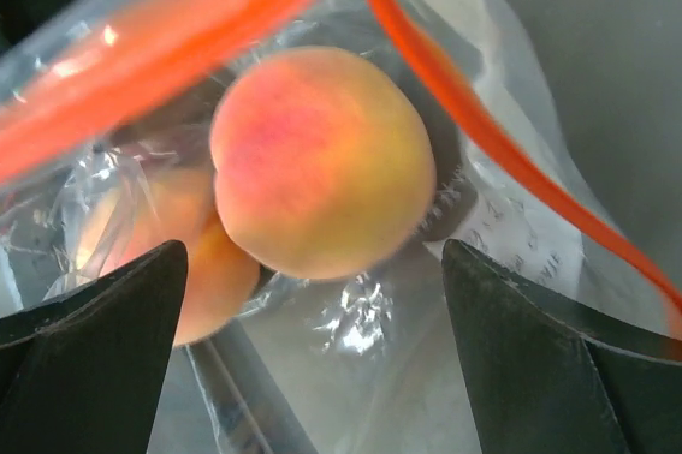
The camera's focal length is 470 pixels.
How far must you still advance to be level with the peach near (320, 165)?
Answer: 1.6 centimetres.
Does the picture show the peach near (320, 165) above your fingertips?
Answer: Yes.
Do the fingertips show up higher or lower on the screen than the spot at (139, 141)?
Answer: Lower.
